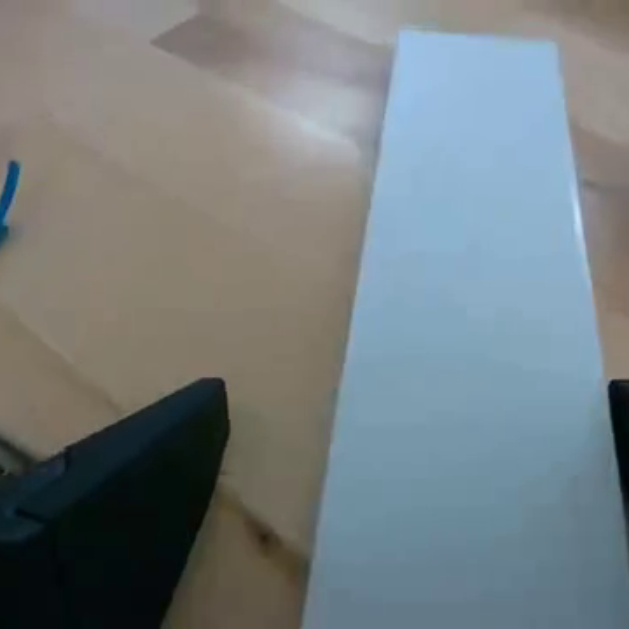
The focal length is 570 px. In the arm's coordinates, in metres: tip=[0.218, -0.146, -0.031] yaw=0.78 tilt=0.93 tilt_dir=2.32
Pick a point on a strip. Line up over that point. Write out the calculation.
Strip: at (474, 332)
Where the gripper would land: (437, 411)
Gap right in the picture ≈ 0.006 m
Gap up in the picture ≈ 0.011 m
Picture right, in the arm's axes = (cos(yaw), sin(yaw)) = (cos(0.78), sin(0.78)) = (0.711, 0.703)
Picture up, in the arm's axes = (-sin(yaw), cos(yaw)) = (-0.703, 0.711)
Move = gap right * picture right + gap up * picture up = 0.006 * (0.711, 0.703) + 0.011 * (-0.703, 0.711) = (-0.003, 0.012) m
New position = tip + move = (0.218, -0.146) + (-0.003, 0.012) = (0.215, -0.134) m
Length of the move = sqrt((-0.003)^2 + 0.012^2) = 0.012 m
Lined up before the move (within 0.02 m)? 0.012 < 0.02, so yes
